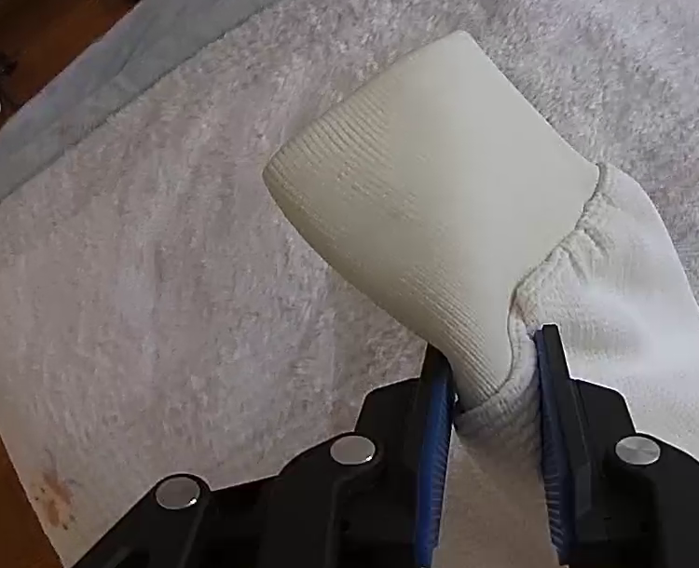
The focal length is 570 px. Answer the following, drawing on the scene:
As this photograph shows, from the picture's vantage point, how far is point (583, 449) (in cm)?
7.8

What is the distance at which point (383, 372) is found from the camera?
0.909 feet

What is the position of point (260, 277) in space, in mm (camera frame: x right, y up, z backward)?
(-47, 3, -299)

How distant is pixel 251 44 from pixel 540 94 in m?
0.176

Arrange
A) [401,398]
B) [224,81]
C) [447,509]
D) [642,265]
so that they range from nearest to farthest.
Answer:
[401,398] < [642,265] < [447,509] < [224,81]

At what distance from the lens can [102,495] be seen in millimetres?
296

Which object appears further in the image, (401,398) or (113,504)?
(113,504)

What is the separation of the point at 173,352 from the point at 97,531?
123 millimetres

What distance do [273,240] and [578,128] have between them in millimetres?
171

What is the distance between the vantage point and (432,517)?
75mm

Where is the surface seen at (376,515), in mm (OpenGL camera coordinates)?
(2, -32, -75)

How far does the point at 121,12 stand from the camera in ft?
3.631

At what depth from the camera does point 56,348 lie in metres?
0.317

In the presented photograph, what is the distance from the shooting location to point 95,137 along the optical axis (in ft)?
1.119

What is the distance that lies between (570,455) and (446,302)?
43mm

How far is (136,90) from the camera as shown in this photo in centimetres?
34.0

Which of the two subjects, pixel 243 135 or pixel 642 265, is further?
pixel 243 135

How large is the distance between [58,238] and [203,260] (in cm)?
11.1

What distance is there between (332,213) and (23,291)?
300 millimetres

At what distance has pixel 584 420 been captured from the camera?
0.275 ft

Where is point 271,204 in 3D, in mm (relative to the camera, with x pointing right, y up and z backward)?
(-42, 41, -305)

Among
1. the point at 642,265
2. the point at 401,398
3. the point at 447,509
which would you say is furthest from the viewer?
the point at 447,509

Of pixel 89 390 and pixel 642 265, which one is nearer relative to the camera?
pixel 642 265
